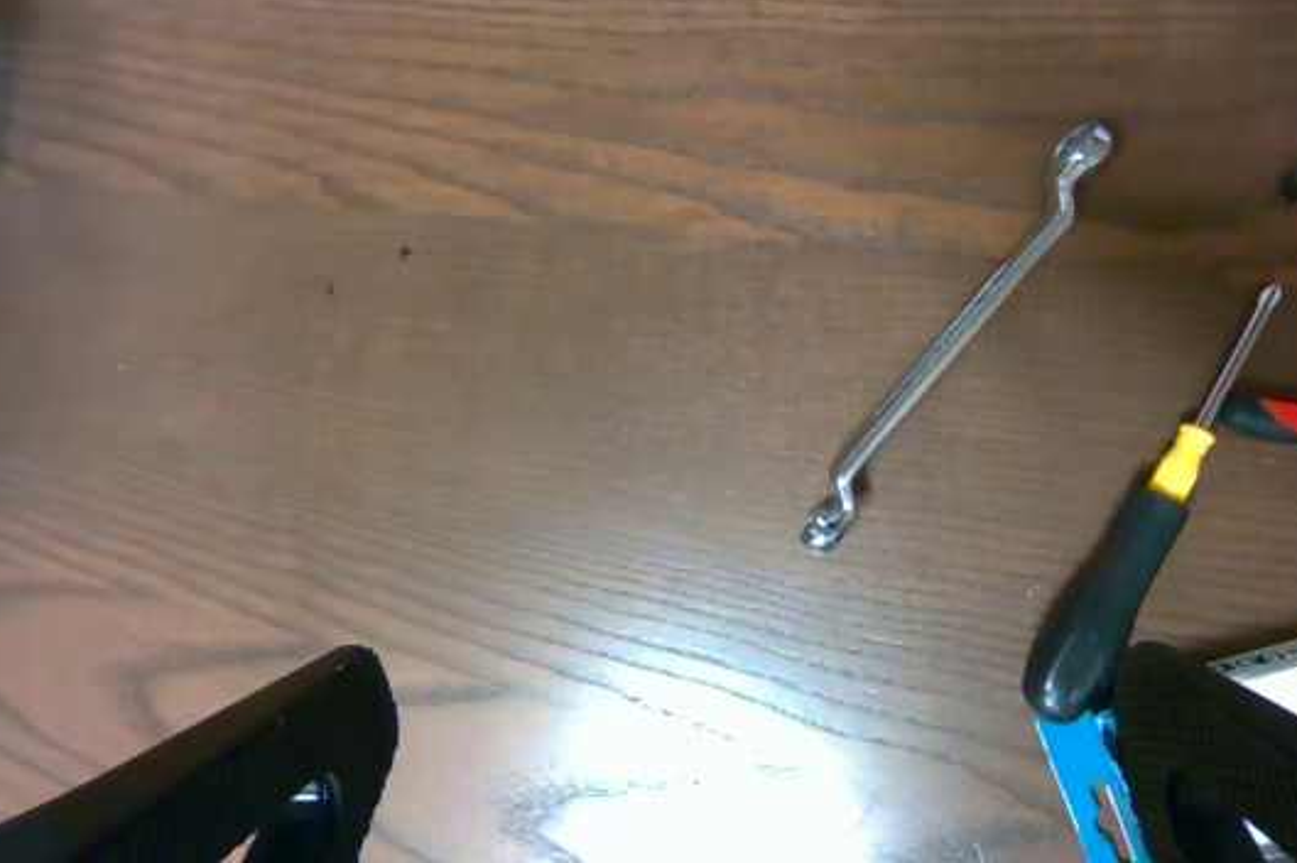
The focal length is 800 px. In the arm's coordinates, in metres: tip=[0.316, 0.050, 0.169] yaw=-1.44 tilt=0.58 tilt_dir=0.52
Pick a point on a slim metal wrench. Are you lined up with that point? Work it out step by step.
Slim metal wrench: pixel (957, 344)
Going straight down, the gripper lands at: (867, 574)
Gap right in the picture ≈ 0.030 m
Gap up in the picture ≈ 0.077 m
Picture right, in the arm's axes = (cos(yaw), sin(yaw)) = (cos(-1.44), sin(-1.44)) = (0.130, -0.991)
Picture up, in the arm's axes = (-sin(yaw), cos(yaw)) = (0.991, 0.130)
Move = gap right · picture right + gap up · picture up = 0.030 · (0.130, -0.991) + 0.077 · (0.991, 0.130) = (0.080, -0.020) m
Target = tip + move = (0.316, 0.050) + (0.080, -0.020) = (0.396, 0.030) m
Length of the move = √(0.080² + (-0.020)²) = 0.082 m
Lined up (within 0.02 m)? 0.082 ≥ 0.02, so no
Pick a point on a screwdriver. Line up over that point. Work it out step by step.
Screwdriver: pixel (1138, 557)
Going straight down, the gripper lands at: (867, 574)
Gap right in the picture ≈ 0.082 m
Gap up in the picture ≈ 0.008 m
Picture right, in the arm's axes = (cos(yaw), sin(yaw)) = (cos(-1.44), sin(-1.44)) = (0.130, -0.991)
Picture up, in the arm's axes = (-sin(yaw), cos(yaw)) = (0.991, 0.130)
Move = gap right · picture right + gap up · picture up = 0.082 · (0.130, -0.991) + 0.008 · (0.991, 0.130) = (0.019, -0.080) m
Target = tip + move = (0.316, 0.050) + (0.019, -0.080) = (0.335, -0.030) m
Length of the move = √(0.019² + (-0.080)²) = 0.082 m
Lined up before the move (within 0.02 m)? 0.082 ≥ 0.02, so no
